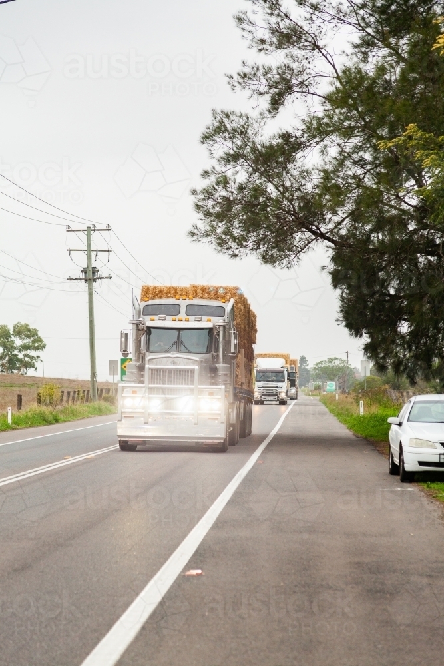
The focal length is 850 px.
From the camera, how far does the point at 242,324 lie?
962 inches

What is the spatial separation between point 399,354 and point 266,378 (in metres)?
40.1

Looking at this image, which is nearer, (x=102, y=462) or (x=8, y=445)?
(x=102, y=462)

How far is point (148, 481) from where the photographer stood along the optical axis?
1348cm

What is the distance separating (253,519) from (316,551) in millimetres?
1880

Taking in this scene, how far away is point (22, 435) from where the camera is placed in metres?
26.6

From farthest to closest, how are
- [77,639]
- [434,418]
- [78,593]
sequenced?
[434,418]
[78,593]
[77,639]

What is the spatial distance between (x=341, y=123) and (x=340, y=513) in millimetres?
11897

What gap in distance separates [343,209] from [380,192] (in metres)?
1.87

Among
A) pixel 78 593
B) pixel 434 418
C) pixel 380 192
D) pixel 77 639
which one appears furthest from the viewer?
pixel 380 192

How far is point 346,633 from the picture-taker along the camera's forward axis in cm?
538

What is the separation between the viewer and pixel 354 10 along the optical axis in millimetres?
20312

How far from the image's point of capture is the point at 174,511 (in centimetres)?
1023

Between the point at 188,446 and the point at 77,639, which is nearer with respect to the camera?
the point at 77,639

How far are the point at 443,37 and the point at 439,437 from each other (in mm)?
5954

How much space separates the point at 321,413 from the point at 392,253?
29442 mm

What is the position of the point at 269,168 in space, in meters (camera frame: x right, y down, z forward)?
(1.19, -4.14, 21.25)

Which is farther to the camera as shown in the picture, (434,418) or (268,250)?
(268,250)

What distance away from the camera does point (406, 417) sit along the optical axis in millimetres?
14664

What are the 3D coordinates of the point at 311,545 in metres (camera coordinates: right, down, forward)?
(0.87, 2.08, 8.29)

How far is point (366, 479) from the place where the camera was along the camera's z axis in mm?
14320

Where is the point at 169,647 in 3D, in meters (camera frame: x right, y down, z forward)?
(-0.32, 1.88, 5.07)

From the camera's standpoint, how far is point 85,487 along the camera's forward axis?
41.3 ft
